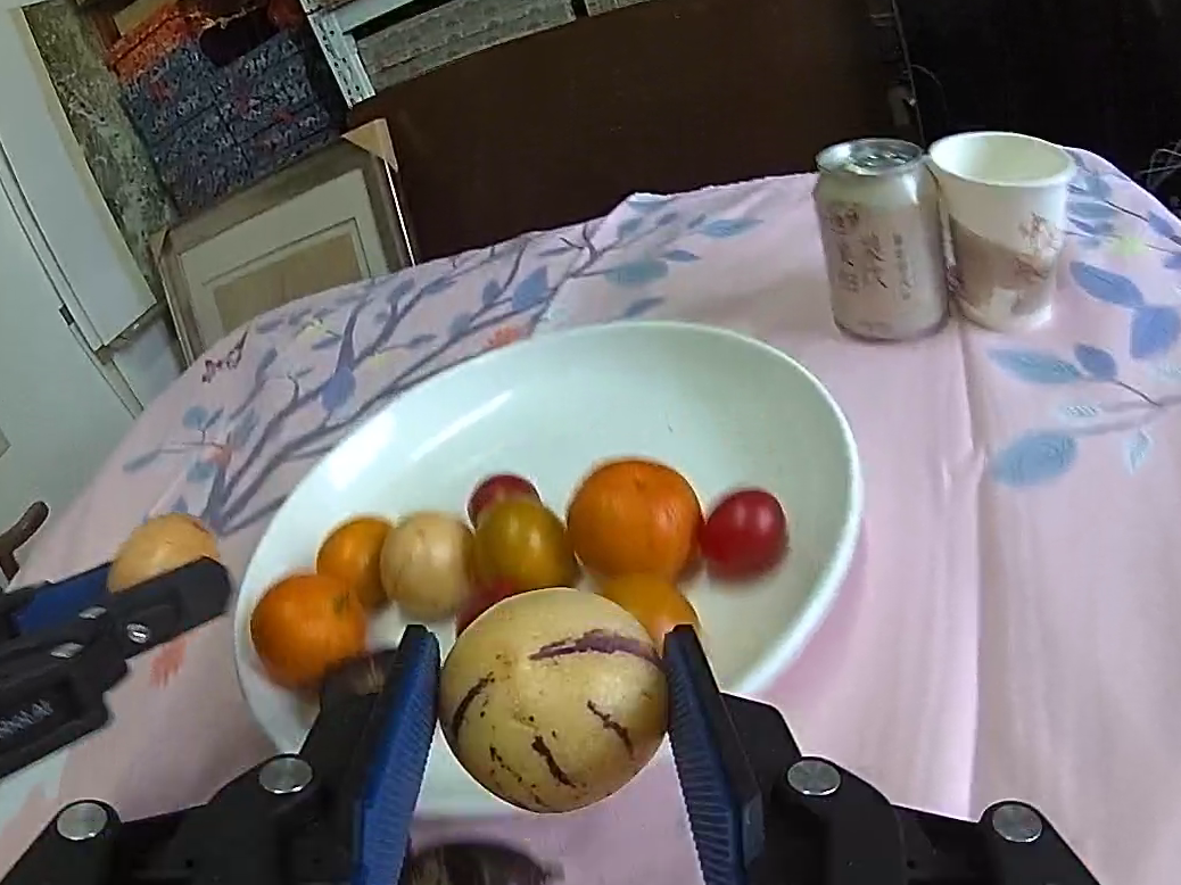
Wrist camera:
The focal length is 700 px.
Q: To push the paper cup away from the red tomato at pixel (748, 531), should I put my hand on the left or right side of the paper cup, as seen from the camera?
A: left
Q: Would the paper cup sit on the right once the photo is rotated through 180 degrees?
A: no
